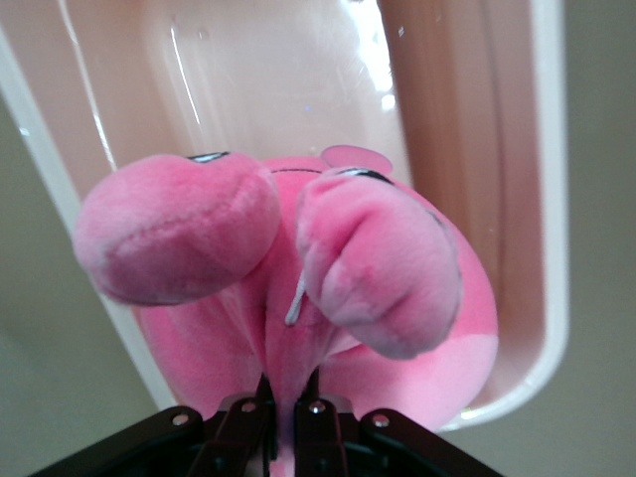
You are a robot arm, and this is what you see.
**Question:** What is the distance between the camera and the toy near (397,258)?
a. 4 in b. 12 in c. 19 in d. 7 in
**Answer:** a. 4 in

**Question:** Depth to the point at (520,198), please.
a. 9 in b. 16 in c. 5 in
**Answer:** a. 9 in

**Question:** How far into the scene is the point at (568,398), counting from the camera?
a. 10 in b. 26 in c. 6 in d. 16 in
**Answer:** d. 16 in

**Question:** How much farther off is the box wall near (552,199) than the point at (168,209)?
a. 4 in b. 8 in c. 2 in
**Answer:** a. 4 in

